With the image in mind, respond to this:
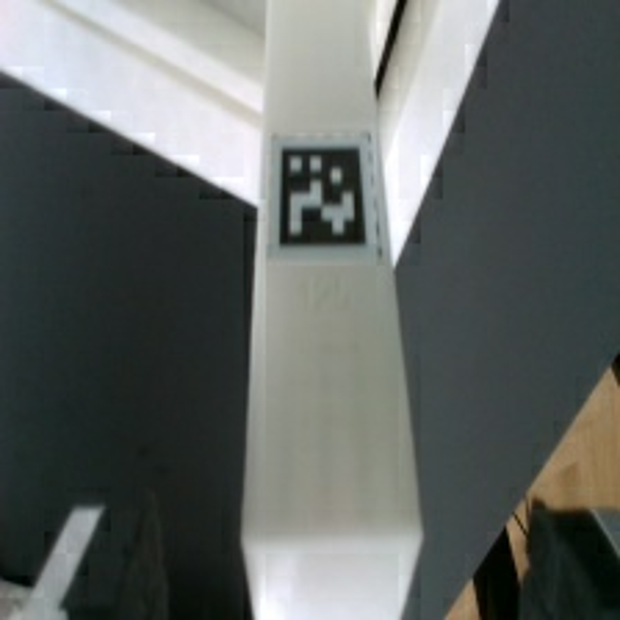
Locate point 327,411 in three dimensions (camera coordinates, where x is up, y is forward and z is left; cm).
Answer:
(-1.2, 8.4, -0.3)

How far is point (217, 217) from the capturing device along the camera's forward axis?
0.716ft

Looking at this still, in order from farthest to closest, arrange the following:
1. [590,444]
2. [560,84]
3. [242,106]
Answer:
[590,444] > [560,84] > [242,106]

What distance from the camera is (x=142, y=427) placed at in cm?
27.7

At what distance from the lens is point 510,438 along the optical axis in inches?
11.67

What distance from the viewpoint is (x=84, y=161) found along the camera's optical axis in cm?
20.4

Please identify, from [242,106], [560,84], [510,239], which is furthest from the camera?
[510,239]

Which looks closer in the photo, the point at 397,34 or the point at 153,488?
the point at 397,34

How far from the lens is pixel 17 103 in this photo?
7.52 inches

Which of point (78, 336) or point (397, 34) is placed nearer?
point (397, 34)

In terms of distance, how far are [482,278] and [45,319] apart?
240 mm

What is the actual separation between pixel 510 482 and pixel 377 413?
0.888ft

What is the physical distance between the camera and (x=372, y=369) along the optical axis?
0.088 metres

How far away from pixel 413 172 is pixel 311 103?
76mm

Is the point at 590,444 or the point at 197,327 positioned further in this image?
the point at 590,444

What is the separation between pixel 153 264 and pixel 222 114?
0.085 m

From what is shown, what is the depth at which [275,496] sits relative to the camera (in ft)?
0.257

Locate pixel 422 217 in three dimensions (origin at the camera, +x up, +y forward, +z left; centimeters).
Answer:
(2.5, 22.4, -5.5)

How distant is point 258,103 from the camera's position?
0.167 m

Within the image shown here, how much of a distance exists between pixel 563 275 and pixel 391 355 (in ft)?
0.649

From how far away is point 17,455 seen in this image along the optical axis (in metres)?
0.282

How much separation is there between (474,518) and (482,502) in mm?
12

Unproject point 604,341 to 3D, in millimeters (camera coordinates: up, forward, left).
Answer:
(-12, 265, -175)
